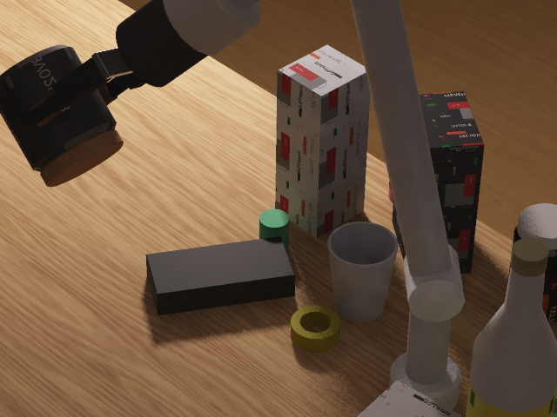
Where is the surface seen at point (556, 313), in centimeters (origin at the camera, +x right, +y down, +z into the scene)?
(28.6, 10.8, 184.5)

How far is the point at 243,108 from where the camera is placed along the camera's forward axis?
7.077 ft

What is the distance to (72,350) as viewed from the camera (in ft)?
5.97

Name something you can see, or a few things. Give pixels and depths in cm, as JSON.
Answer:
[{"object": "box", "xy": [220, 275], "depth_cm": 186.8}]

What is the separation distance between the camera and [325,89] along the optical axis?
1.86 m

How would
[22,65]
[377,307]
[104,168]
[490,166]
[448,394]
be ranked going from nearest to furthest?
[22,65], [448,394], [377,307], [104,168], [490,166]

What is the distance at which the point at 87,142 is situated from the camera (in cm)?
151.7

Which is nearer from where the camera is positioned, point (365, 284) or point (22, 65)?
point (22, 65)

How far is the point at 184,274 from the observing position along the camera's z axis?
186.9cm

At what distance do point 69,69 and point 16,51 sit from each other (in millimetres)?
738

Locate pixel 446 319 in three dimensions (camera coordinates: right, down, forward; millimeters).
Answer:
(156, 103, 1673)

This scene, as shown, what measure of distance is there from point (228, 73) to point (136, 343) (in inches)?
19.62

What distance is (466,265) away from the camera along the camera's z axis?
1.91m

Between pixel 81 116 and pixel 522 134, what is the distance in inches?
74.95

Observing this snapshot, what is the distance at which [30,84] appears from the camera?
4.972 ft

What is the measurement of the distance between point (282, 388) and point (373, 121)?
1610mm

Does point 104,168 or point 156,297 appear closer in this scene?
point 156,297

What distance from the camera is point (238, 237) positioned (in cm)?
196.5
